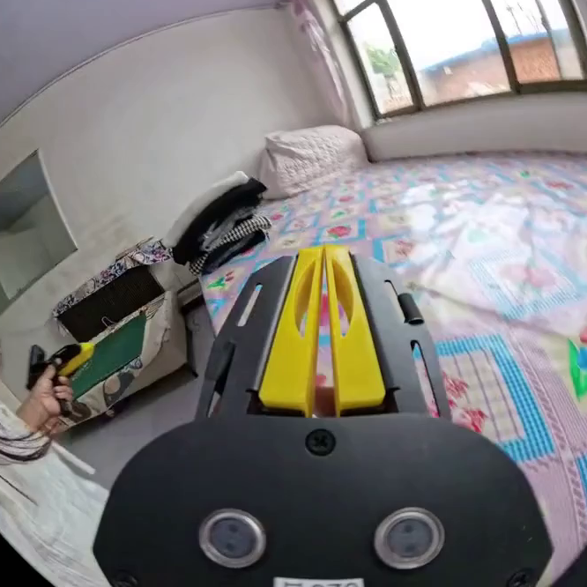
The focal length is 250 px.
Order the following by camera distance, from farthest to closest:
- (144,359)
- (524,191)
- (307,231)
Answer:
1. (144,359)
2. (307,231)
3. (524,191)

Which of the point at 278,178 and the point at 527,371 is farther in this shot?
the point at 278,178

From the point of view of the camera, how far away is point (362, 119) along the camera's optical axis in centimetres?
211.3

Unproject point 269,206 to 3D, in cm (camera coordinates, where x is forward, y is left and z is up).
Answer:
(214.7, 23.1, 76.9)

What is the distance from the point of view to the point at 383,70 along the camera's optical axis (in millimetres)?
1701

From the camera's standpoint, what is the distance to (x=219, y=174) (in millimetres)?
2234

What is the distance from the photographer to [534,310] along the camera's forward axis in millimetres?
368

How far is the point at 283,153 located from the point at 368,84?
49.64 inches

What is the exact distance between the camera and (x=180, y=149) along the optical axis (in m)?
1.991

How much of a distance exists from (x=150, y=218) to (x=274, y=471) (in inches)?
104.84

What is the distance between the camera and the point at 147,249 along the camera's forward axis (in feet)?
7.503

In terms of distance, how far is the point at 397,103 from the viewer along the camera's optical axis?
1.849 m

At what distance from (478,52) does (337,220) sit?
71.38 inches

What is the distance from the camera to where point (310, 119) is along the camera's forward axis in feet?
7.563

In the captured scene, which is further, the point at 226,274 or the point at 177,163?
the point at 177,163

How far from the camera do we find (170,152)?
1.970 meters

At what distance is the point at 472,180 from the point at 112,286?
3.179 meters

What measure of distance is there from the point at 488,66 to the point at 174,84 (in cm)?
271.5

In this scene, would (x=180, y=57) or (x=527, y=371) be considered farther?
(x=180, y=57)

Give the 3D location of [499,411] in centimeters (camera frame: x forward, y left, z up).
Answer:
(28.7, -31.2, -20.3)

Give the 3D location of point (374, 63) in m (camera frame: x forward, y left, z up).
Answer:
(1.724, -0.747, 2.293)

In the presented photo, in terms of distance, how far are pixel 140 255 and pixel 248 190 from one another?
1681mm

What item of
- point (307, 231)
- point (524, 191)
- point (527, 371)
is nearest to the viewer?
point (527, 371)
